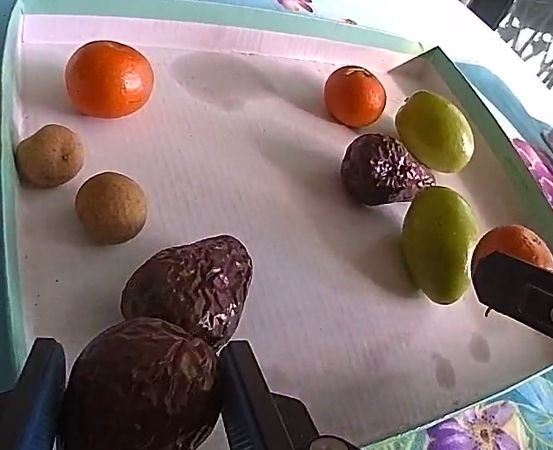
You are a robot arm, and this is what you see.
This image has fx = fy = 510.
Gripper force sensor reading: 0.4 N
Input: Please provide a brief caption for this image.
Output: Robot gripper reaching into a fruit tray
Input: Work out how far pixel [315, 265] is from the dark wrinkled date at [140, 414]. Give it in inches. Answer in a sentence.
Output: They're about 5.1 in apart.
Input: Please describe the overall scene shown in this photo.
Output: A shallow white tray with a green rim holds several fruit-like items in orange, green, tan-brown and dark wrinkled varieties. Dark gripper fingers reach in at the lower edge, around one of the dark wrinkled items. The tray rests on a cloth with a floral pattern.
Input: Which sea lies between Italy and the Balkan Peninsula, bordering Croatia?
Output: The Adriatic Sea lies between Italy and the Balkan Peninsula.
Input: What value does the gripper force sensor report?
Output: The gripper force sensor reports 0.4 N.
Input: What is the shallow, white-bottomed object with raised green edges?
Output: A tray or shallow box
